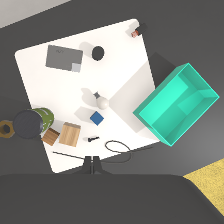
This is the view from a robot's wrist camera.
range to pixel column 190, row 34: 46.9 cm
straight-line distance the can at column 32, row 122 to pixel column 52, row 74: 17.1 cm
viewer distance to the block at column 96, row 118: 40.9 cm
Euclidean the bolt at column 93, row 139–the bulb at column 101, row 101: 9.9 cm
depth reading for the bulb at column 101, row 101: 40.5 cm
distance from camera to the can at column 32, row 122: 28.0 cm
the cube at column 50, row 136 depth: 38.6 cm
